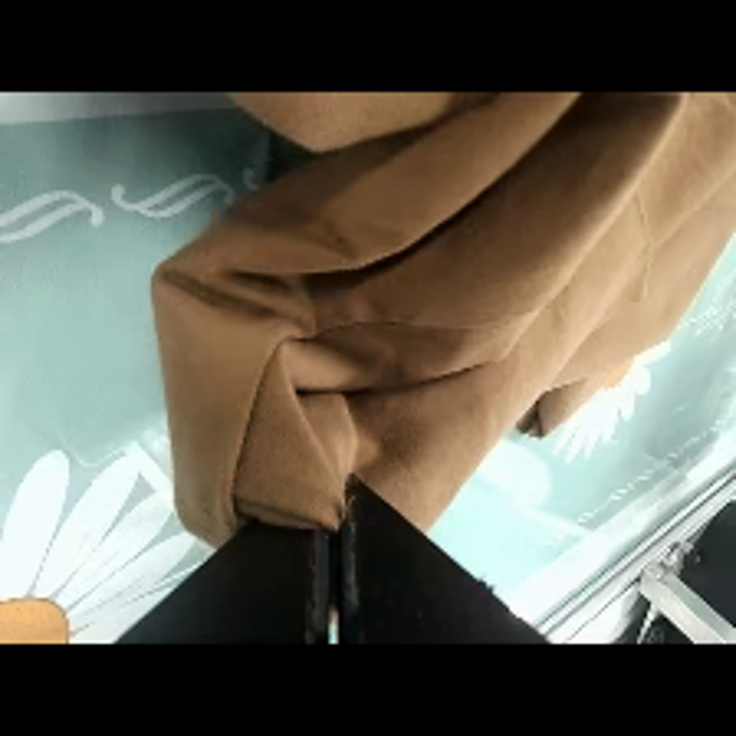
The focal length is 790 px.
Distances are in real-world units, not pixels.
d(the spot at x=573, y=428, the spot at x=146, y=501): 0.25 m
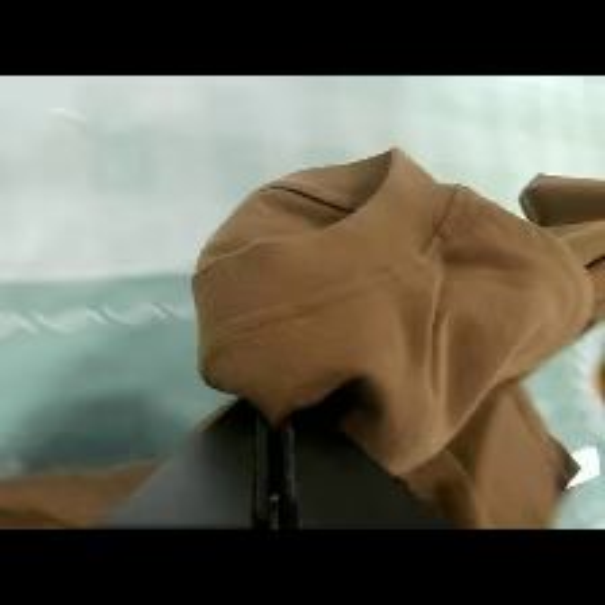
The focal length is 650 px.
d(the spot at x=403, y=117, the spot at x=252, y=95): 0.14 m
